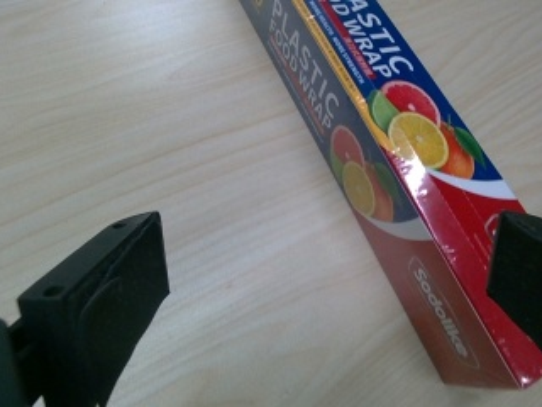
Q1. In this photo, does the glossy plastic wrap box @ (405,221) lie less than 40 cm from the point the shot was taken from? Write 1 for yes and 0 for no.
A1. 1

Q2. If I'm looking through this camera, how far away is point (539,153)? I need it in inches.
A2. 9.7 in

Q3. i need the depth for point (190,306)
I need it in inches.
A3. 7.0 in

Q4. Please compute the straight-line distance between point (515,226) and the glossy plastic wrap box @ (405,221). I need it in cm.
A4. 8.1 cm

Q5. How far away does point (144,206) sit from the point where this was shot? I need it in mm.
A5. 196 mm

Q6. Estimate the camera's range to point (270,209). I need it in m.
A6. 0.203 m

